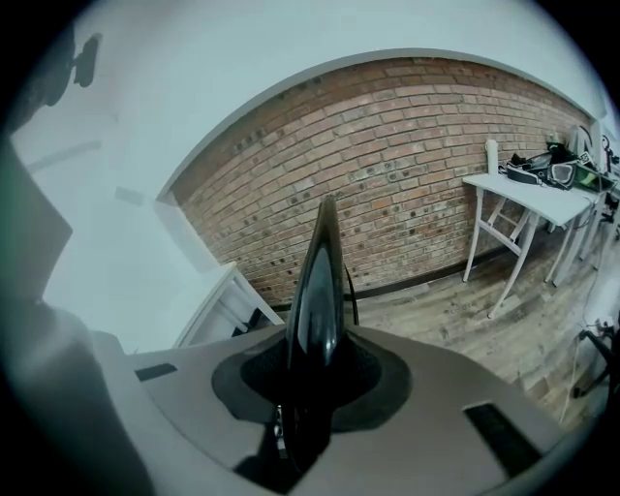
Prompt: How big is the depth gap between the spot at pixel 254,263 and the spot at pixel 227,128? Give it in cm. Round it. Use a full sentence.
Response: The spot at pixel 254,263 sits deeper in the scene than the spot at pixel 227,128, by 49 cm.

